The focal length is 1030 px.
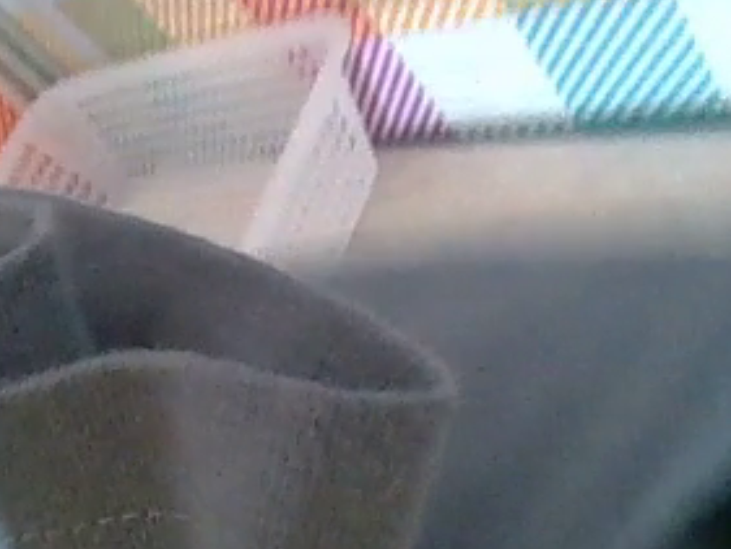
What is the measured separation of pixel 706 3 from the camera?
1.664 feet

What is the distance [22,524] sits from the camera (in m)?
0.09

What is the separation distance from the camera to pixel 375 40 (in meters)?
0.63

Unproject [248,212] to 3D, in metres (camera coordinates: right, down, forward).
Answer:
(-0.084, -0.044, 0.726)

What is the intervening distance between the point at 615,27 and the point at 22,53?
477 mm

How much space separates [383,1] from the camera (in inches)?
23.41

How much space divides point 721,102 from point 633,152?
0.05m

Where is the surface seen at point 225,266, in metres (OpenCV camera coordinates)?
(-0.013, -0.001, 0.095)

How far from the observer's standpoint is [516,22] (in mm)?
567

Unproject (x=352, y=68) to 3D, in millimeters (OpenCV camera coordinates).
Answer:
(-10, -128, 655)

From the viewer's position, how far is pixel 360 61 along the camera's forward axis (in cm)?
64.4

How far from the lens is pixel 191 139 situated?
30.36 inches

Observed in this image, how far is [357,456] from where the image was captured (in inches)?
2.96

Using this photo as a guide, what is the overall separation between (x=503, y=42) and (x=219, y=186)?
0.27 meters

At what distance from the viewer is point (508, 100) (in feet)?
2.06
